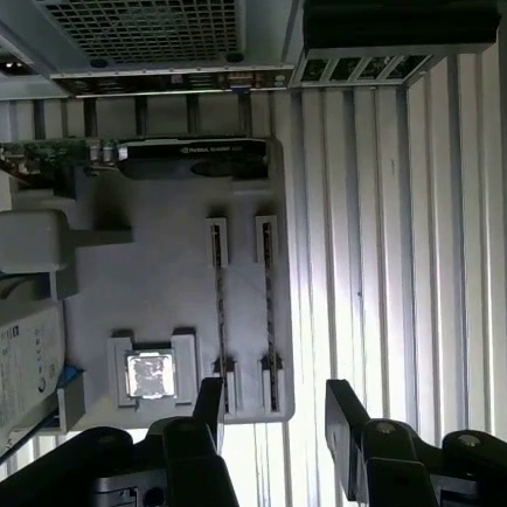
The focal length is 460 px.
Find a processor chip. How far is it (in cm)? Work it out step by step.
Location: (150, 375)
Opposite edges: (149, 350), (151, 398)
Span in the image = sqrt((151 - 149)^2 + (398 - 350)^2) = 48 px
Actual span: about 3.6 cm
Distance from the camera = focal length * actual span / span in the image = 460 * 3.6 / 48 = 34.5 cm
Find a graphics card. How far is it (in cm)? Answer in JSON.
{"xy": [161, 153], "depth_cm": 27.1}
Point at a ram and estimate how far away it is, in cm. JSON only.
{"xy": [221, 304], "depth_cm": 34.6}
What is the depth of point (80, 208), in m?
0.34
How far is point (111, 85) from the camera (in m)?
0.32
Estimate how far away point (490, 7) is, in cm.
20.1
